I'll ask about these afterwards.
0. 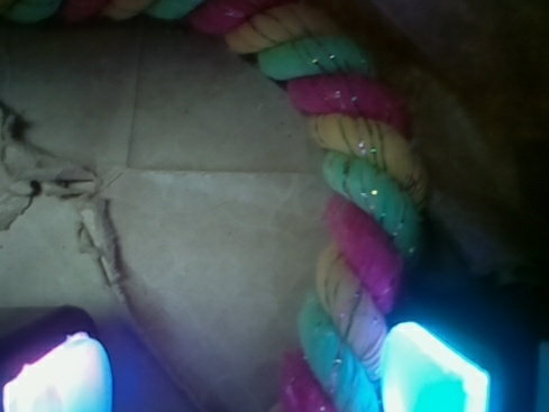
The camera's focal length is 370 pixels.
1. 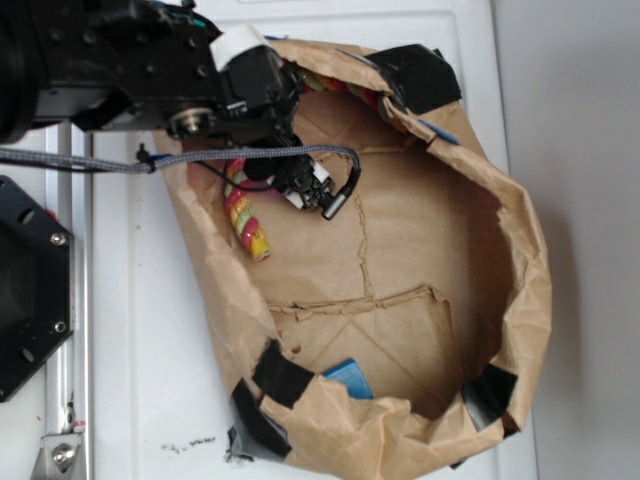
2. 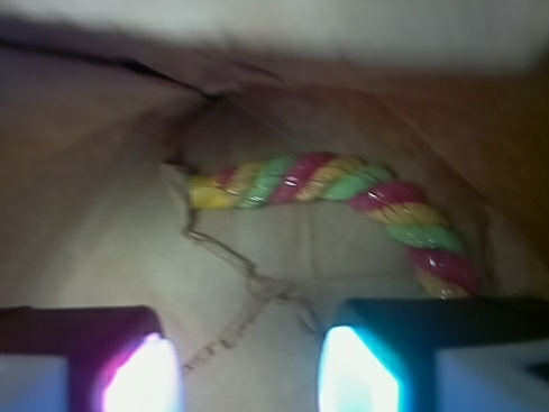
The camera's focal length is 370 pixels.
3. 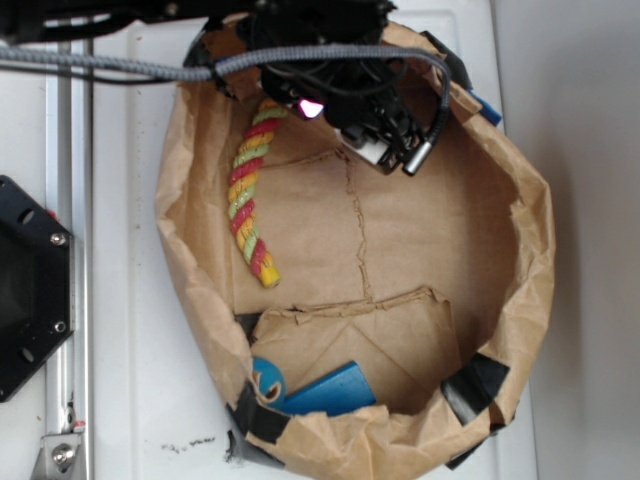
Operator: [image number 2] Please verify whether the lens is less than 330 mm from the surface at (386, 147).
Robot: Yes
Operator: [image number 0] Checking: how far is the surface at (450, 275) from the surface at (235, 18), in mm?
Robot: About 74 mm apart.
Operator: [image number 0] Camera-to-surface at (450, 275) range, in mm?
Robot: That's 84 mm.
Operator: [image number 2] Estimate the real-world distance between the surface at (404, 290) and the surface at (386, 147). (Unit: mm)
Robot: Looks like 56 mm.
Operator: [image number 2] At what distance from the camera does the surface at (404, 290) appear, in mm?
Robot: The surface at (404, 290) sits about 148 mm away.
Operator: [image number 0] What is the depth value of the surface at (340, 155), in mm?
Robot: The depth is 80 mm.
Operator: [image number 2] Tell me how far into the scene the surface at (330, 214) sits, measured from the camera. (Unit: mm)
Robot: Roughly 156 mm.
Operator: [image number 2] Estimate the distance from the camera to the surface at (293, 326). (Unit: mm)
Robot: 148 mm.
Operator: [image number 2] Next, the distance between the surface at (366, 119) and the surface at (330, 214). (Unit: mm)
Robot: Looks like 42 mm.
